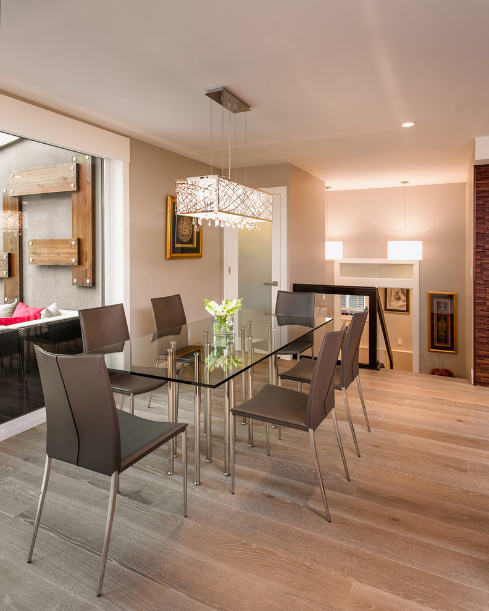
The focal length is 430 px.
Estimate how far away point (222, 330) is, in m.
2.898
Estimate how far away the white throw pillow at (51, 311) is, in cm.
340.5
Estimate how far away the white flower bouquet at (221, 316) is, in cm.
284.6
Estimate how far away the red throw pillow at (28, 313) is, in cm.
315.4
